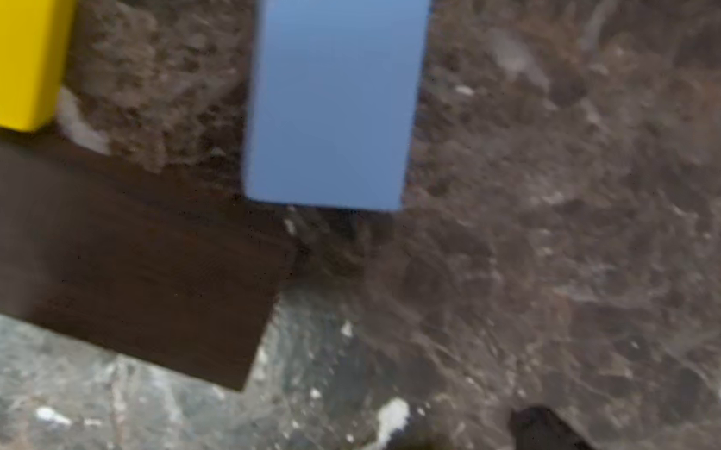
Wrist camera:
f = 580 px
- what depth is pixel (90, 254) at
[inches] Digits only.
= 3.9
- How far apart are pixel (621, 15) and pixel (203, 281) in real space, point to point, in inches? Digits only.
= 3.8
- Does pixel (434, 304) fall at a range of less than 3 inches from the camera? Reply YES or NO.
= NO
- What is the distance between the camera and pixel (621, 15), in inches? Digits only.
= 4.9
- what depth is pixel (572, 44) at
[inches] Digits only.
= 4.9
